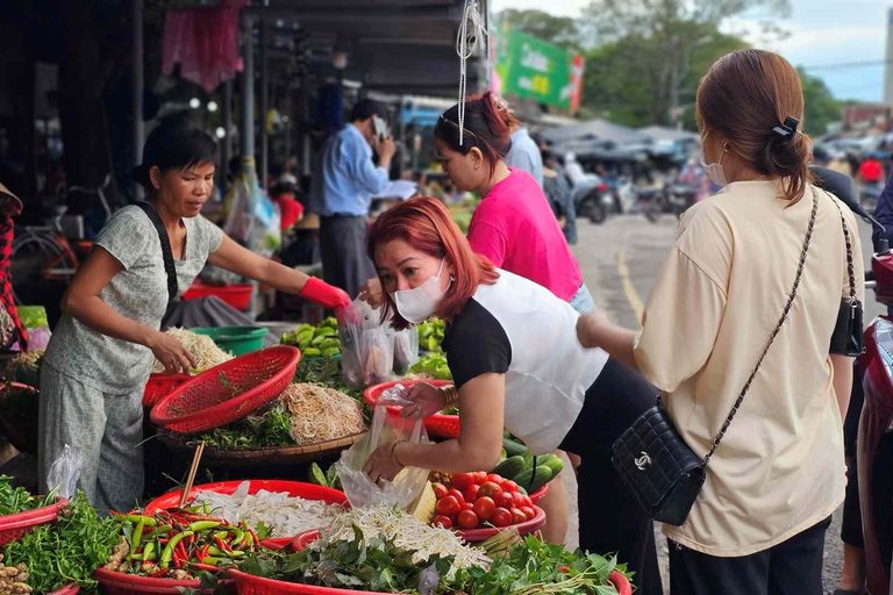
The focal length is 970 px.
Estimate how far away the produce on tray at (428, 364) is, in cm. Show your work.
Edges: (410, 371), (451, 377)
Real size ≈ 21.4 cm
Size in the image = √((451 - 410)² + (377 - 371)²) = 41 px
Depth = focal length × real size / size in the image = 970 × 21.4 / 41 = 506.3 cm
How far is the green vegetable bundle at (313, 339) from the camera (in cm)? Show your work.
Edges: (280, 340), (340, 340)
Real size ≈ 34.9 cm
Size in the image = 340 - 280 = 60 px
Depth = focal length × real size / size in the image = 970 × 34.9 / 60 = 564.2 cm
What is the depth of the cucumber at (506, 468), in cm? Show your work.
Edges: (489, 472), (524, 459)
Real size ≈ 14.5 cm
Size in the image = √((524 - 489)² + (472 - 459)²) = 37 px
Depth = focal length × real size / size in the image = 970 × 14.5 / 37 = 380.1 cm
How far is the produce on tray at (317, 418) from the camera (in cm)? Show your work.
Edges: (284, 409), (362, 409)
Real size ≈ 30.3 cm
Size in the image = 362 - 284 = 78 px
Depth = focal length × real size / size in the image = 970 × 30.3 / 78 = 376.8 cm
